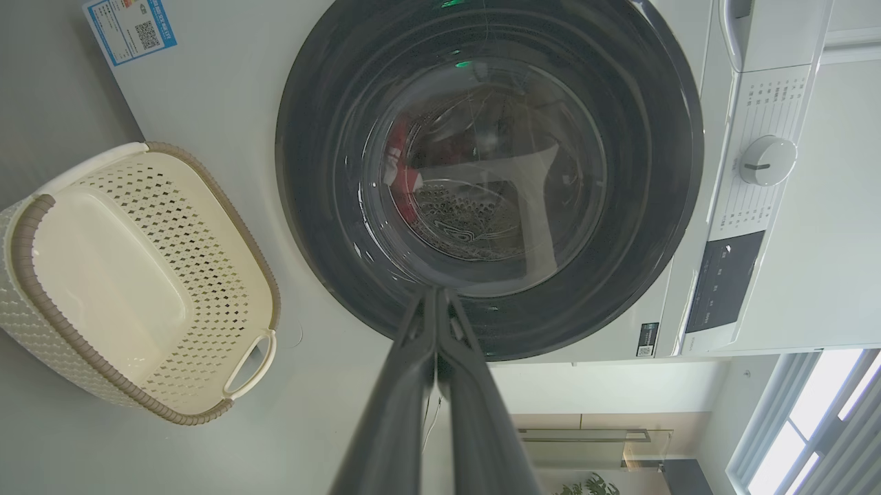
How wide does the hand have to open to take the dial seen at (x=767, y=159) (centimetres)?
Probably around 5.0 cm.

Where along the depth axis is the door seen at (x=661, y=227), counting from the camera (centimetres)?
33.1 cm from the camera.

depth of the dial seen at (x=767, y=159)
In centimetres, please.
Close to 31.4 cm.

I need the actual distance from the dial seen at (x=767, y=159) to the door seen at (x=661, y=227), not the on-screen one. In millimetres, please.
approx 122 mm

